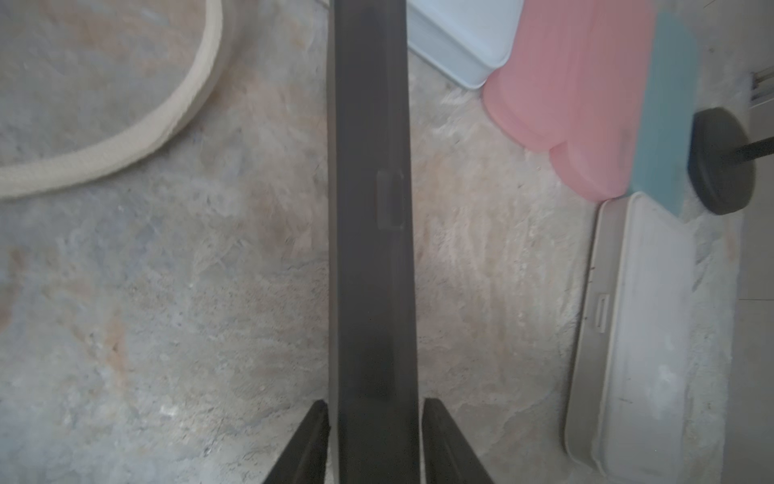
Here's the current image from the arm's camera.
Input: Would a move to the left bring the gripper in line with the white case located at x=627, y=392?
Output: No
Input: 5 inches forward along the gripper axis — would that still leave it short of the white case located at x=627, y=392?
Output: No
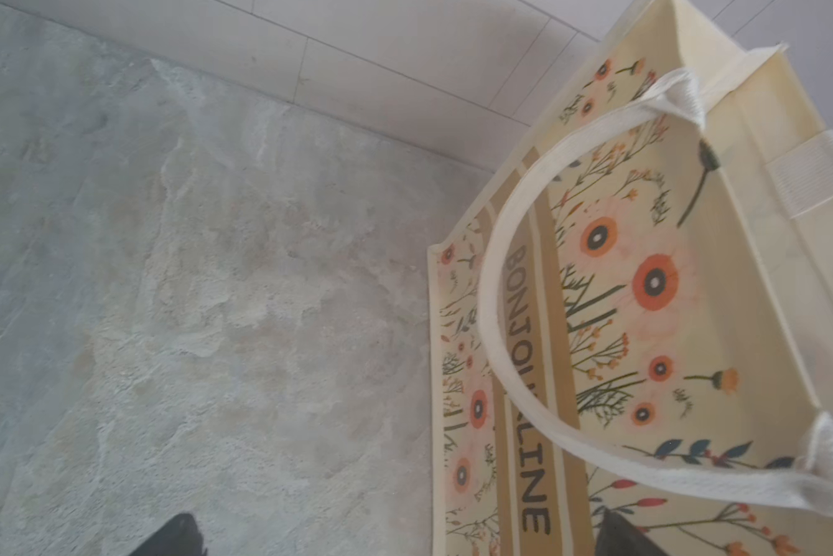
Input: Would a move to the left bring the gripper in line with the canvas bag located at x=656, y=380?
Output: No
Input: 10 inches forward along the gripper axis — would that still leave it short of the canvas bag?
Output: No
